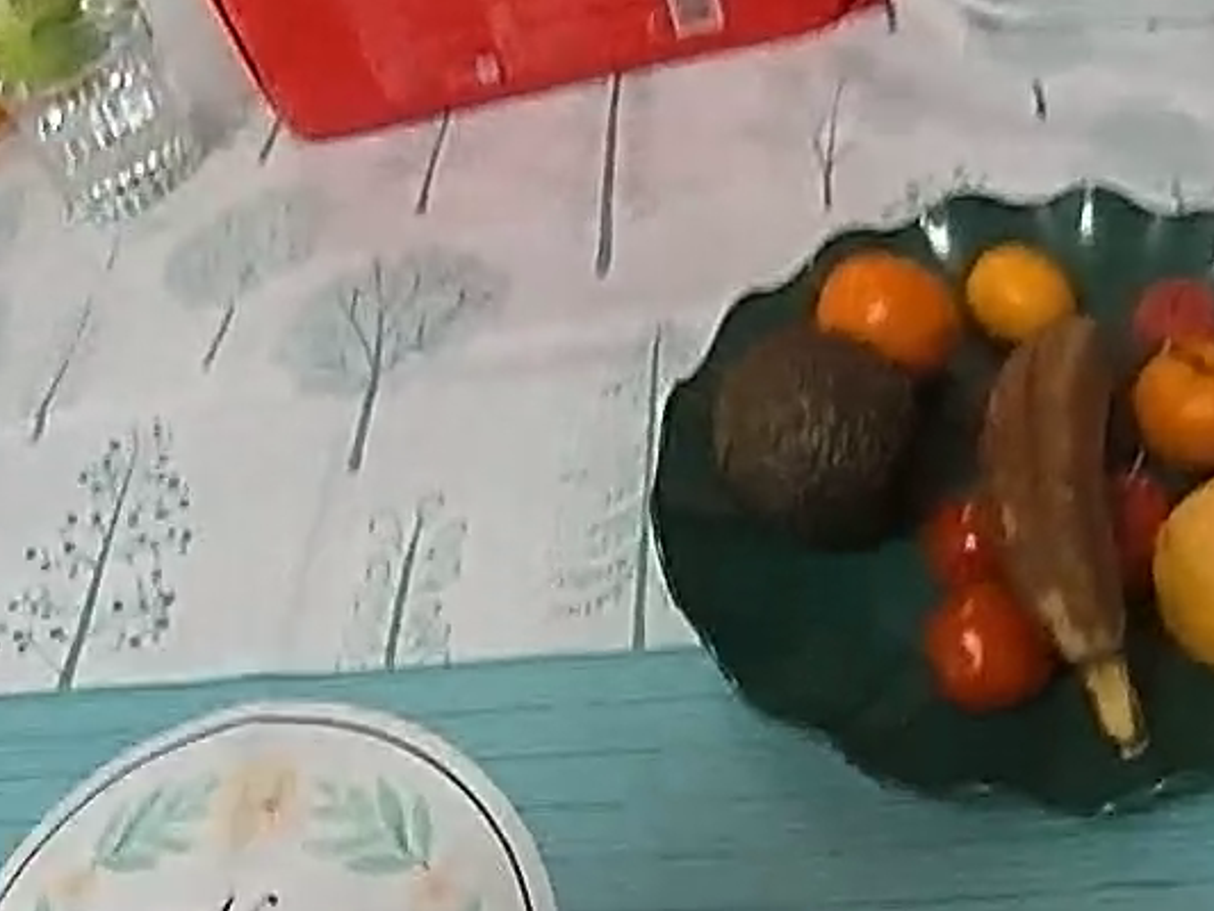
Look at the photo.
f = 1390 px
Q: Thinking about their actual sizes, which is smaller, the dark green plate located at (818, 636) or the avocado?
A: The avocado
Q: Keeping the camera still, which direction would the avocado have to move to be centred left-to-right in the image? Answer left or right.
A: Left
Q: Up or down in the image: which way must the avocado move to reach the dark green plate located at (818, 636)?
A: Down
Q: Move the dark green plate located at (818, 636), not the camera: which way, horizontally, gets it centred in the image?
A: Left
